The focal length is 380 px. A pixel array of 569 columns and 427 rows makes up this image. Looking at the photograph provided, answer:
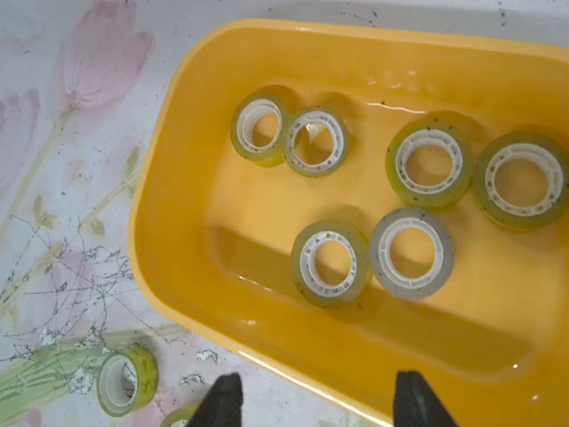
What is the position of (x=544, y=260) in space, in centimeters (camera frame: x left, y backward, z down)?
(-14.0, -19.8, 2.3)

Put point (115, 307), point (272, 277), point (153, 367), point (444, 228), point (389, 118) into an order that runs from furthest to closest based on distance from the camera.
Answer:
1. point (115, 307)
2. point (153, 367)
3. point (272, 277)
4. point (389, 118)
5. point (444, 228)

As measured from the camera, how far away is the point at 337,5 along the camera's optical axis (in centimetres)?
27.1

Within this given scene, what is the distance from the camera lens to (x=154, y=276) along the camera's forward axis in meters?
0.236

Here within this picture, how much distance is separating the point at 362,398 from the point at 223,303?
10.8 cm

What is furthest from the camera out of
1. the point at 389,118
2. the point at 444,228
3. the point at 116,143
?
the point at 116,143

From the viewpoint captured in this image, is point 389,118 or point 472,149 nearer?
point 472,149

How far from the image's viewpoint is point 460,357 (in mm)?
212

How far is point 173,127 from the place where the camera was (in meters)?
0.246

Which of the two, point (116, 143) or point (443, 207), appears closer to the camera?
point (443, 207)

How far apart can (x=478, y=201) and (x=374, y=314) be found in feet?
0.285

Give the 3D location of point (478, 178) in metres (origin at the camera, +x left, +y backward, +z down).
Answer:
(-0.107, -0.202, -0.018)

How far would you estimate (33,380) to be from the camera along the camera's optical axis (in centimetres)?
35.0

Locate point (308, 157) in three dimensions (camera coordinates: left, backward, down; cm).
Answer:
(-1.6, -25.0, -3.5)

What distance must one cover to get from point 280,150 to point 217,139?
51 mm

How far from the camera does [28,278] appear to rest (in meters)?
0.370

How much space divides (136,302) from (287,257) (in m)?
0.134

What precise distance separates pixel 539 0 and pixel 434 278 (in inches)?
6.72

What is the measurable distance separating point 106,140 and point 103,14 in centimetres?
12.6

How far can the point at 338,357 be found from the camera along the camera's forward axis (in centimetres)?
21.9

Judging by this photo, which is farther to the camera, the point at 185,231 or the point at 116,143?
the point at 116,143

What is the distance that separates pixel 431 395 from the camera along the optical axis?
86mm

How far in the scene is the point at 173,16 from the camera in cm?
33.9
